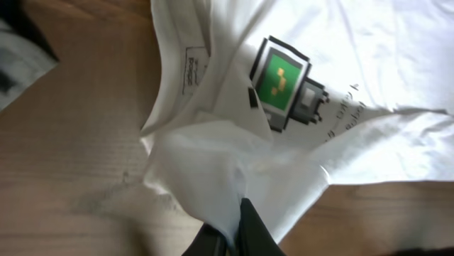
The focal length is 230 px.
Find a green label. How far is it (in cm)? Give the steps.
Position in the image: (282, 72)
Edges: (268, 104), (287, 62)
Size in the image = √((287 - 268)² + (104 - 62)²) = 46 px
Physical size ≈ 6.1 cm
Distance from the camera = focal length × physical size / size in the image = 230 × 6.1 / 46 = 30.5 cm
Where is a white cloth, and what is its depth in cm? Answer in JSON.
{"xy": [376, 43], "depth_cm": 33.7}
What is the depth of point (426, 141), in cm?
38.9
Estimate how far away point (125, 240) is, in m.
0.302
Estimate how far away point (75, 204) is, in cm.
27.6
